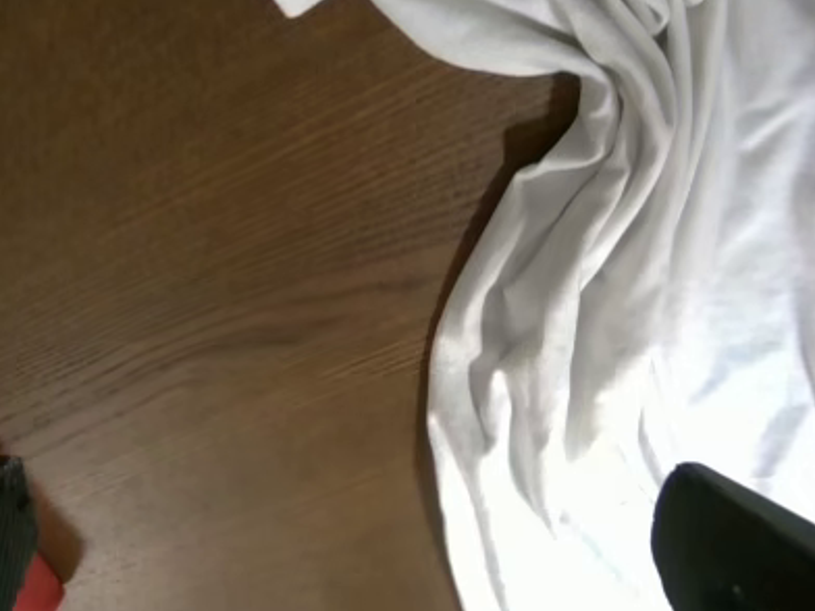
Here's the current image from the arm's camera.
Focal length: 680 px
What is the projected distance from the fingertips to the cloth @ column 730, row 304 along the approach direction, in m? 0.144 m
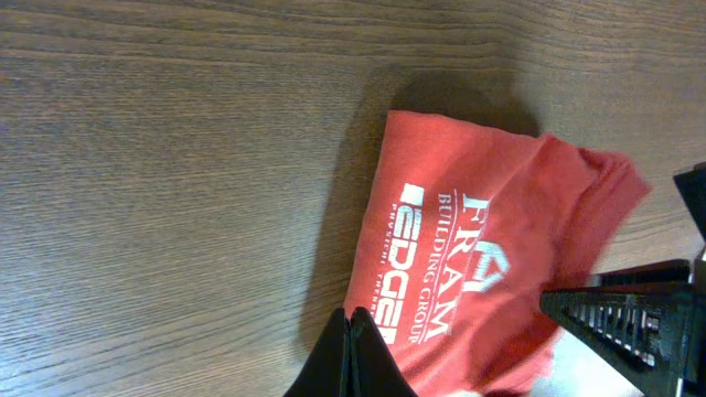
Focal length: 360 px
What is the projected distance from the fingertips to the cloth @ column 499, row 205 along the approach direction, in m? 0.150 m
